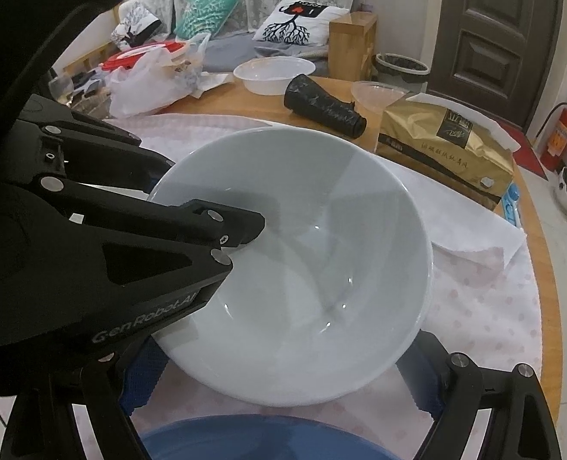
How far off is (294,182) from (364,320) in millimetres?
79

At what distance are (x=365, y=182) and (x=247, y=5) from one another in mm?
1622

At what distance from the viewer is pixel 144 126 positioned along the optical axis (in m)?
0.365

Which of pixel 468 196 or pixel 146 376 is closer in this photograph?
pixel 146 376

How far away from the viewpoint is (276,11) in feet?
3.393

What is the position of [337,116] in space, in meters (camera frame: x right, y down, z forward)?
(0.067, -0.141, 0.305)

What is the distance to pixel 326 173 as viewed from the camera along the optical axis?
136mm

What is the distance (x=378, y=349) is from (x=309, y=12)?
1425mm

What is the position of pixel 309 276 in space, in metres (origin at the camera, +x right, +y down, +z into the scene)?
(0.014, 0.025, 0.142)

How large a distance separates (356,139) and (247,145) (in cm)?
23.0

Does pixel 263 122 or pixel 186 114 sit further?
pixel 186 114

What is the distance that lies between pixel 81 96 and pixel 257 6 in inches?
44.98

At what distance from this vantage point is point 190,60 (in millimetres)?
402

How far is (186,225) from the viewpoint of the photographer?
8.0 centimetres

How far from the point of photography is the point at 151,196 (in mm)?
100

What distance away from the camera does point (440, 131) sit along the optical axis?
0.220m

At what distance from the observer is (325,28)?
964 millimetres

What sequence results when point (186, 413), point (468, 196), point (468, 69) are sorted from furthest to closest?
1. point (468, 69)
2. point (468, 196)
3. point (186, 413)

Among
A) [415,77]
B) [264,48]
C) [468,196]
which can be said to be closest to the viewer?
[468,196]

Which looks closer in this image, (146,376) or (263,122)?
(146,376)

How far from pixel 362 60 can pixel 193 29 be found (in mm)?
1090

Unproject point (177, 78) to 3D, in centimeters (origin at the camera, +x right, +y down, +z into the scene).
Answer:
(-17.4, -25.1, 36.2)

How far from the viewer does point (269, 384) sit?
79mm
